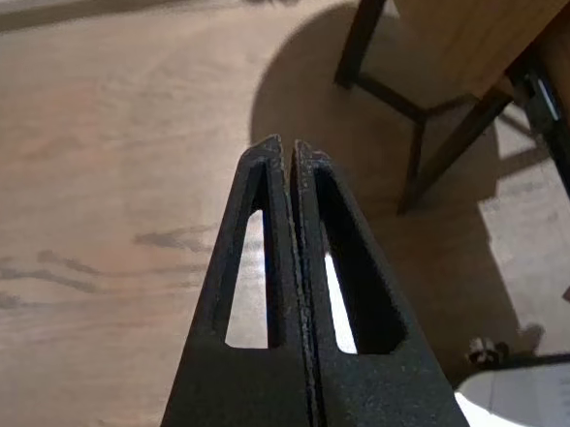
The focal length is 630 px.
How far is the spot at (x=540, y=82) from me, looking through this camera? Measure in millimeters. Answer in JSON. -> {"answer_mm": 465}
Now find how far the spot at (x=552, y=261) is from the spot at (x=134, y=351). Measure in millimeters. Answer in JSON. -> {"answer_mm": 636}
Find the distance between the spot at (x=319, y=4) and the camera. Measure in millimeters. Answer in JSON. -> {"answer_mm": 1065}
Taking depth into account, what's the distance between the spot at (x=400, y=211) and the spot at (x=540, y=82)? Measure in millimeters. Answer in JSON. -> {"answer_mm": 513}
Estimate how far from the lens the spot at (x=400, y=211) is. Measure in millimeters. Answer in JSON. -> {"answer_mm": 970}
